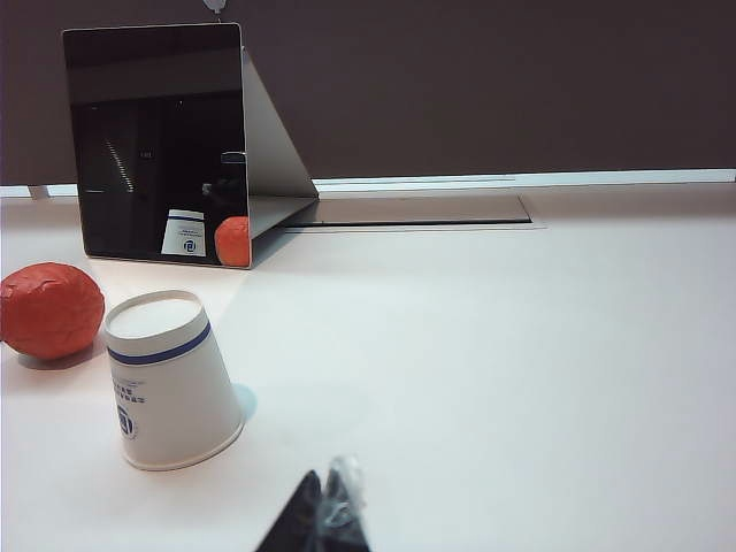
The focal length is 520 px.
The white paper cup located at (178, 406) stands 3.4 inches high.
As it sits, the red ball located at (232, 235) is 1.8 inches tall.
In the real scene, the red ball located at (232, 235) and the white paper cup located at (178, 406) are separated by 10.4 inches, point to point.
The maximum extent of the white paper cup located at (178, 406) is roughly 4.1 inches.
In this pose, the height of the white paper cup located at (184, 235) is 2.0 inches.
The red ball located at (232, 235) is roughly 1.4 inches across.
